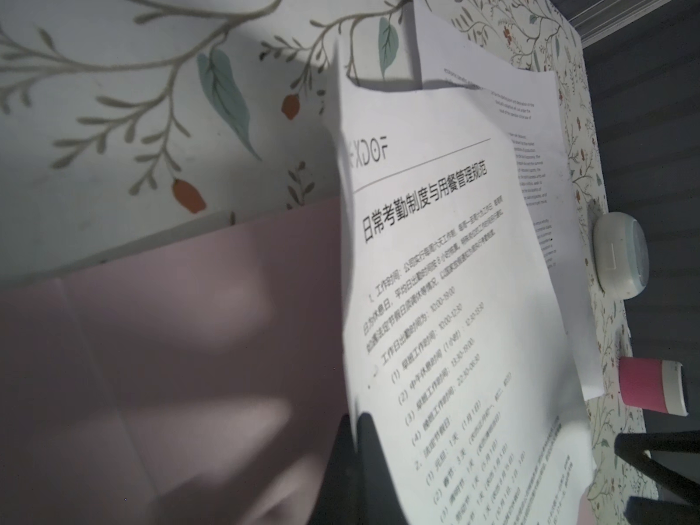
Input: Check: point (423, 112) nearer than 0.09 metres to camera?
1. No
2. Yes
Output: 1
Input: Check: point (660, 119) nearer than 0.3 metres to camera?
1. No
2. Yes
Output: 1
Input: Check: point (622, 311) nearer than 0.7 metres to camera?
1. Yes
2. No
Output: 1
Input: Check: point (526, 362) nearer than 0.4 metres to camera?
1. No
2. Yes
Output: 2
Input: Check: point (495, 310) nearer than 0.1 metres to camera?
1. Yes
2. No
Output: 2
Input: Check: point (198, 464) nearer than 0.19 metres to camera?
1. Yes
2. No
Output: 1
